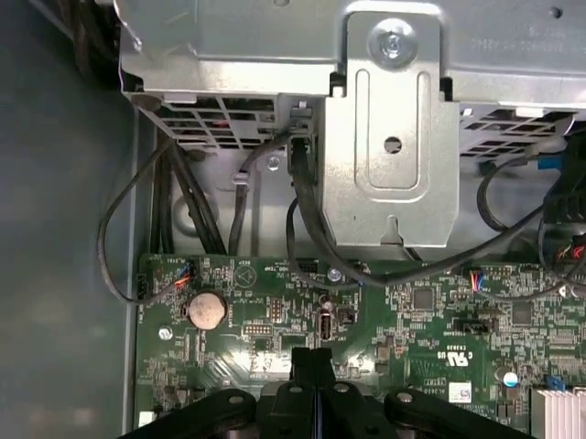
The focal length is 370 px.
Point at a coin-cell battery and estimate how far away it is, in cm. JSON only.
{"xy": [206, 312], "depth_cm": 19.8}
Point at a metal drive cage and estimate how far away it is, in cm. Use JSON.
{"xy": [389, 137], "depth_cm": 12.8}
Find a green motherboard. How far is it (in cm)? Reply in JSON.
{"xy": [439, 320], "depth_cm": 20.7}
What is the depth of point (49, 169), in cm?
12.7
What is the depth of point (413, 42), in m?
0.129
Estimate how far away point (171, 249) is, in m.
0.218
